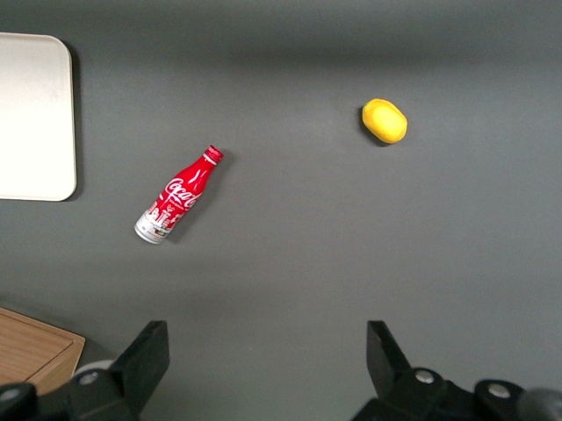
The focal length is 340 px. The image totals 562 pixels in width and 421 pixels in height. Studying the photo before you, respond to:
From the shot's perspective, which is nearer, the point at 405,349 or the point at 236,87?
the point at 236,87

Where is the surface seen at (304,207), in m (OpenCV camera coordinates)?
(0.034, -0.006, 0.604)

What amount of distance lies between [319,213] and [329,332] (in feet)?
0.762

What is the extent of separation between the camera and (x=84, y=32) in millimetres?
546

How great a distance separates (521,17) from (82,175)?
793 mm

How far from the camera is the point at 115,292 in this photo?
618 mm

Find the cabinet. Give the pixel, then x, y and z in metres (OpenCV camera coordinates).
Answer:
(36, 347), at (-0.415, 0.229, 0.560)

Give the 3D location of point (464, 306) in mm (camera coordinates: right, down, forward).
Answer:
(343, 184, 643)

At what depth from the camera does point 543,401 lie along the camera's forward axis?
0.125 m

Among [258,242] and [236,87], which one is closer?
[236,87]

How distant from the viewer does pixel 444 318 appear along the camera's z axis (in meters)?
0.646

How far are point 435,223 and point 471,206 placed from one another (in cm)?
7.3

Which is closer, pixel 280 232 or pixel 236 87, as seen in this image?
pixel 236 87

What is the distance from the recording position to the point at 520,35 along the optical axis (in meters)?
0.569

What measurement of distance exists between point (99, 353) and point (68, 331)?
0.228ft

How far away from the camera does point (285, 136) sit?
0.583 meters

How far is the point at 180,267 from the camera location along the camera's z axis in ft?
2.014

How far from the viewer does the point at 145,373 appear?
12.0 centimetres
